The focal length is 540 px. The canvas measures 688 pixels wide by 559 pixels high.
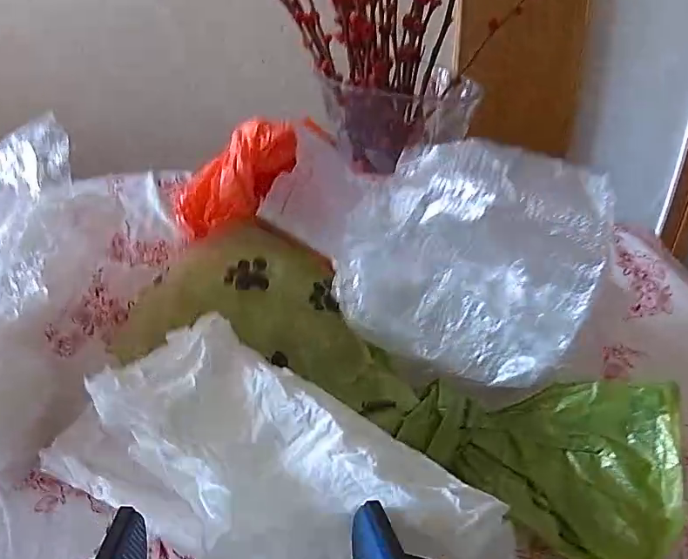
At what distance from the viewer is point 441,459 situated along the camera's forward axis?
13.9 centimetres

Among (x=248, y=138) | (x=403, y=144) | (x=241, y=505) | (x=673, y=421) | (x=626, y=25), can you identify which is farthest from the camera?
(x=626, y=25)

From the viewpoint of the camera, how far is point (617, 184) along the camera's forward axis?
2.331 ft

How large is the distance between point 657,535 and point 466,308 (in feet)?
0.292

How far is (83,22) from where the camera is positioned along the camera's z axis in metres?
0.599

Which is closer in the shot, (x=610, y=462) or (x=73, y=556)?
(x=73, y=556)

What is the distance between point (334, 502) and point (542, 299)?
76 mm

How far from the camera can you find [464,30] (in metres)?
0.594

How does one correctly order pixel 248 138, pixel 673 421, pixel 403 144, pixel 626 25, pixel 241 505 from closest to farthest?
pixel 241 505, pixel 673 421, pixel 248 138, pixel 403 144, pixel 626 25

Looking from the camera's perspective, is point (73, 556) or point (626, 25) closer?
point (73, 556)

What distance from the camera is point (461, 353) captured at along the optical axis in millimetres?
151

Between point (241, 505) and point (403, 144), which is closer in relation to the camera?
point (241, 505)

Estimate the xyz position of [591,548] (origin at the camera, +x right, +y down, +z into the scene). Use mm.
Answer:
(73, 70, 126)

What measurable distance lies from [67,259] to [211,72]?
569 mm

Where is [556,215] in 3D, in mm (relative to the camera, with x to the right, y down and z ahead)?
(55, -18, 131)

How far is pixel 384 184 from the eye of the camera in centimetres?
15.7

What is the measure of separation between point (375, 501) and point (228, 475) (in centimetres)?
3.6

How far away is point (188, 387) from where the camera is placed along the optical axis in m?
0.130

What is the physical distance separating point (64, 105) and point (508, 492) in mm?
750

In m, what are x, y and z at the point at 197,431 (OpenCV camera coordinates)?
(-0.036, 0.037, 0.124)

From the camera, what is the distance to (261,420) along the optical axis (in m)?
0.128

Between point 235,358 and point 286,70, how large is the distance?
0.592 metres

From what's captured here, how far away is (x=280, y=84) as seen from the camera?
0.662 meters
